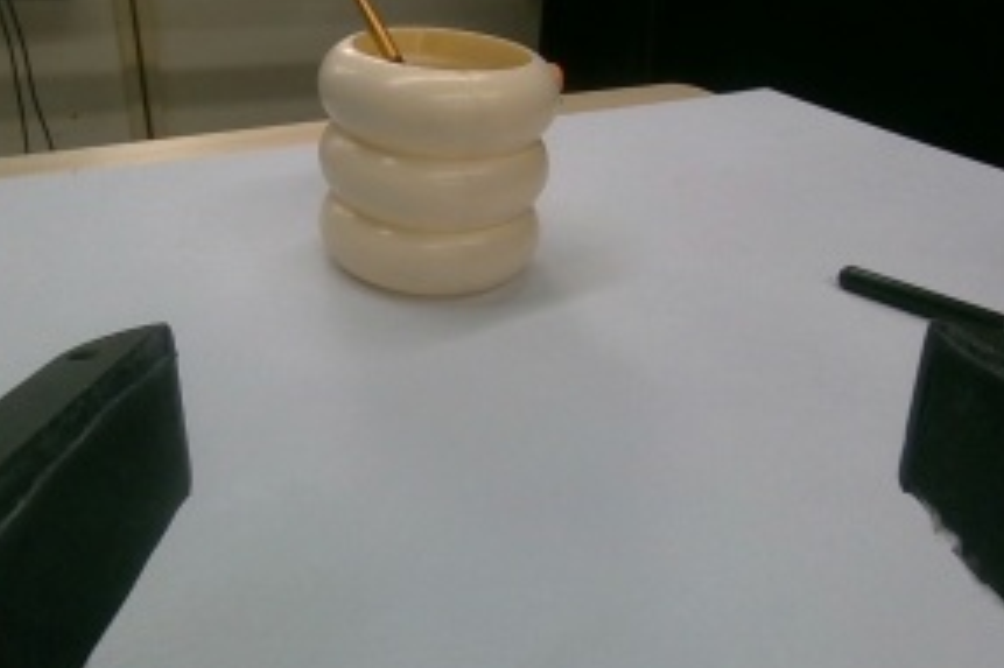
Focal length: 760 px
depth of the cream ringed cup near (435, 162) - 30cm.
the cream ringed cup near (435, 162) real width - 10cm.
